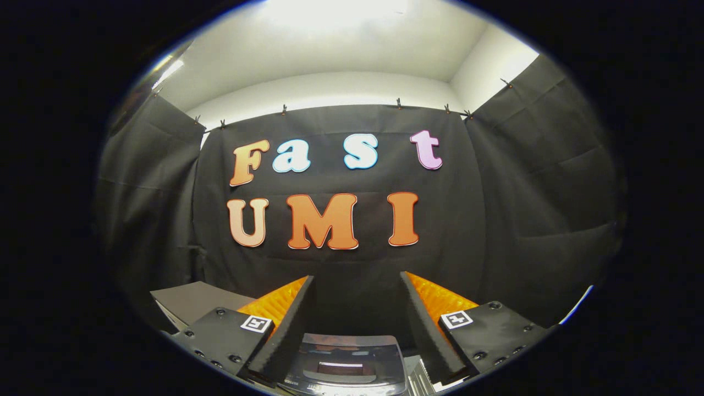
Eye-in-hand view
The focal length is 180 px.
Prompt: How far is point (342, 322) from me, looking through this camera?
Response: 30.8 inches

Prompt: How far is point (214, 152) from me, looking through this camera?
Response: 36.2 inches

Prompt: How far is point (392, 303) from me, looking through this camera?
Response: 31.7 inches

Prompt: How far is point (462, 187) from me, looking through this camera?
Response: 36.3 inches

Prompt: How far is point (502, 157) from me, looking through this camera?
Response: 30.7 inches

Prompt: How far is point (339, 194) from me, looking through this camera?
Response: 35.6 inches

